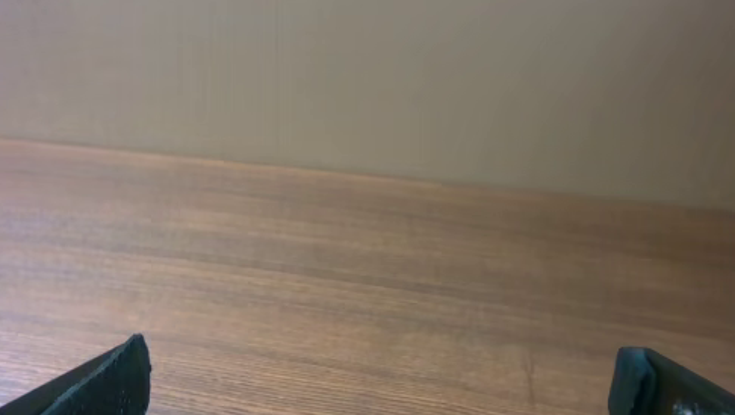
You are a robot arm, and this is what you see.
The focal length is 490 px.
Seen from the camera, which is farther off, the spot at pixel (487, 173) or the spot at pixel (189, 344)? Of the two, the spot at pixel (487, 173) and the spot at pixel (189, 344), the farther is the spot at pixel (487, 173).
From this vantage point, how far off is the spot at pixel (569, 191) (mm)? Seen from the camera, the spot at pixel (569, 191) lies at a depth of 615 mm.
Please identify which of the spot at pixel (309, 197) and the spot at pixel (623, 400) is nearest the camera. Weighing the spot at pixel (309, 197) against the spot at pixel (623, 400) for camera distance, the nearer is the spot at pixel (623, 400).
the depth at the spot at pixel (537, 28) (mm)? The spot at pixel (537, 28) appears at a camera distance of 535 mm.
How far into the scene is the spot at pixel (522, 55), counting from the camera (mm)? Seen from the camera, the spot at pixel (522, 55) lies at a depth of 551 mm.
